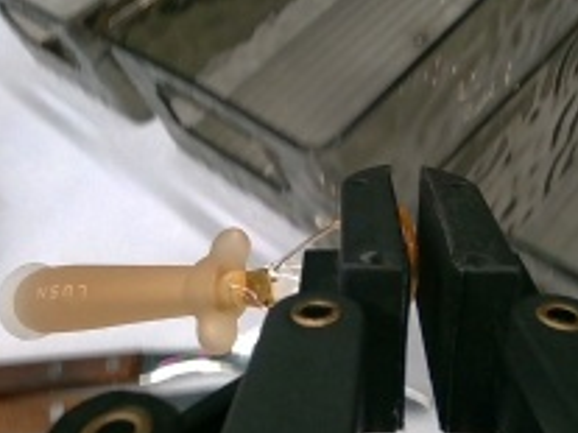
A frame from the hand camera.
- How far is it from the spot at pixel [143, 115] over to the spot at pixel [529, 219]? Report lengths in inches. No need to be exact.
- ~9 inches
- Give me the range from the camera to the spot at pixel [194, 37]. Report lengths in inches. No need to be exact.
- ~13 inches
- the spot at pixel [467, 322] or the spot at pixel [529, 219] nearer to camera
- the spot at pixel [467, 322]
- I'd like to know the distance between the spot at pixel [456, 303] and the spot at pixel [194, 37]. Report lengths in inches. No need to be exact.
- ~11 inches
- Answer this for the image: the spot at pixel [456, 303] closer to the camera than the spot at pixel [386, 4]?
- yes
- Taking the spot at pixel [453, 311] as the reference, how far behind it is the spot at pixel [143, 115] in depth? Report lengths in inches. No need to be exact.
- ~11 inches
- How far is it from the spot at pixel [467, 322] over to the spot at pixel [386, 4]? Report lengths in inches. No need to be exact.
- ~12 inches
